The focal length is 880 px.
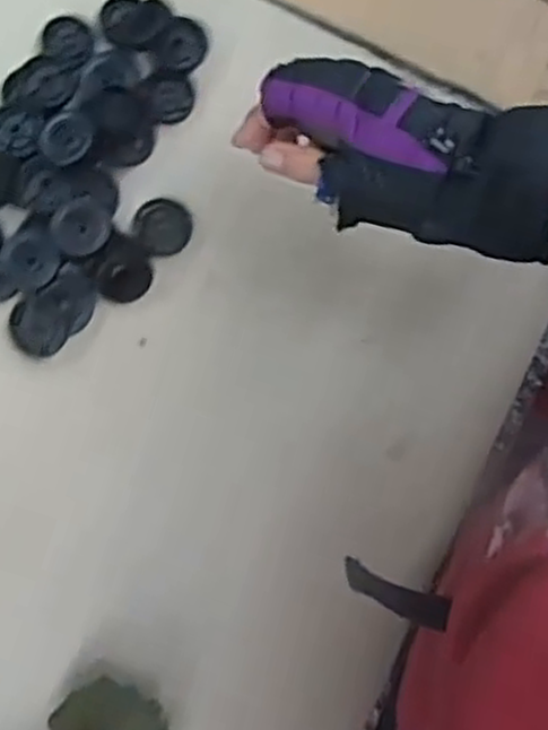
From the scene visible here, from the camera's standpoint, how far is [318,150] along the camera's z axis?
0.498m

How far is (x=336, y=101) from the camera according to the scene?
1.574ft

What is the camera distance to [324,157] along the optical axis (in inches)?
19.39

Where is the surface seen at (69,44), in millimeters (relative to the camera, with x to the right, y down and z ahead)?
(-159, -251, 640)

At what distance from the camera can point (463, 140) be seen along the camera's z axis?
0.456 metres

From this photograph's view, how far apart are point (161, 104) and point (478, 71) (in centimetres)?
25.6

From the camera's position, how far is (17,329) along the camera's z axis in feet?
2.048

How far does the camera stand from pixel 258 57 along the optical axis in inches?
26.24

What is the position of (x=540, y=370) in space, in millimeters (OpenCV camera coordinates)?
(193, -3, 688)

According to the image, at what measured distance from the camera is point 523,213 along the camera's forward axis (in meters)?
0.476

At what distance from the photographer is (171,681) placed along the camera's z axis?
636mm

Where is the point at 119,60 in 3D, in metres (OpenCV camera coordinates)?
(-0.119, -0.235, 0.637)

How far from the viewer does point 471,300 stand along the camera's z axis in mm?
691
